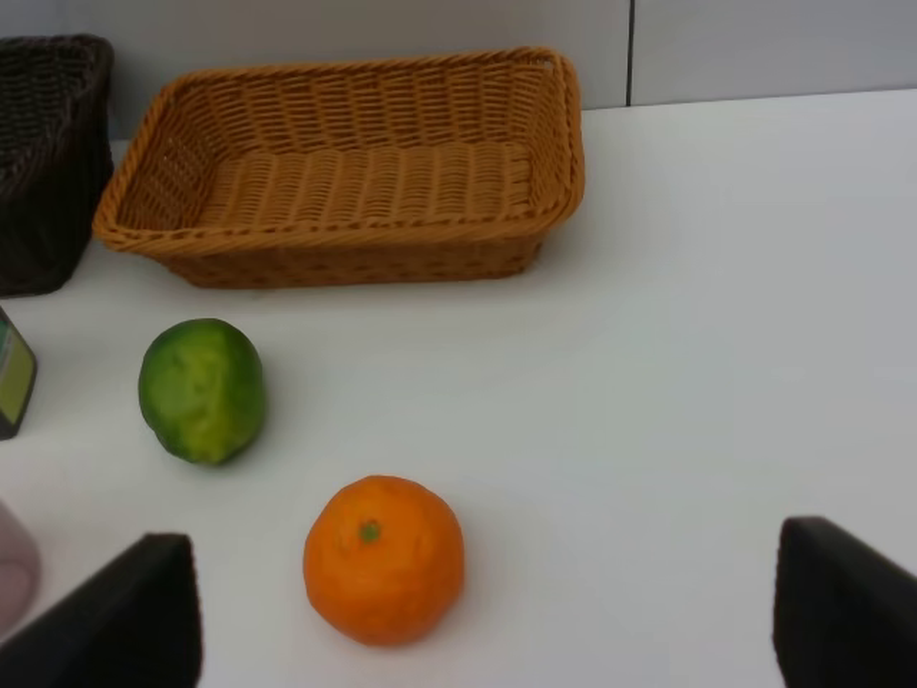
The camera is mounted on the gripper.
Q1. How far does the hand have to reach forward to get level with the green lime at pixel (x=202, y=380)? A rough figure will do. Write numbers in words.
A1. Thirty centimetres

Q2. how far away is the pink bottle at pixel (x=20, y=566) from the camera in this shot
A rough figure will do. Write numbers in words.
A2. Forty-two centimetres

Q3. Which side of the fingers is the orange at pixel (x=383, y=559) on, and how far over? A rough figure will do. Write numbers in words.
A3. Left: three centimetres

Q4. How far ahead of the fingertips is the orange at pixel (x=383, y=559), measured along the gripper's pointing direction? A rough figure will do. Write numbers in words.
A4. Twenty centimetres

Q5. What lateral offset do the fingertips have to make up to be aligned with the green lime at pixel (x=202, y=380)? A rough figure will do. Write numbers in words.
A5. Left: twelve centimetres

